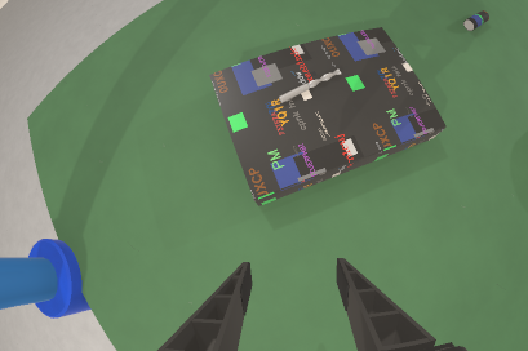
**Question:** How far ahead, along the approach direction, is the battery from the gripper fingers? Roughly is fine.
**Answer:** 20 centimetres

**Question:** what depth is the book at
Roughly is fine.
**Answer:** 22 centimetres

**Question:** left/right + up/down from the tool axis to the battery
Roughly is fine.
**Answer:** right: 27 centimetres, up: 25 centimetres

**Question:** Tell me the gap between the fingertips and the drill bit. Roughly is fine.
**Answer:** 16 centimetres

